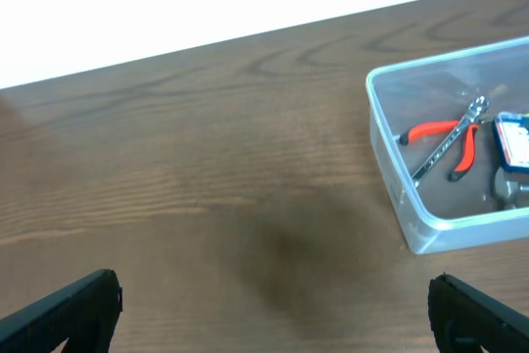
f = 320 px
- measured fingertip distance to the hammer (cm): 33.7
- gripper lateral delta to the container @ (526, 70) (cm): right: 28.7
- wrist frame vert delta from the gripper's centerline to the container (cm): up: 2.4
- the pliers left or right of hand: right
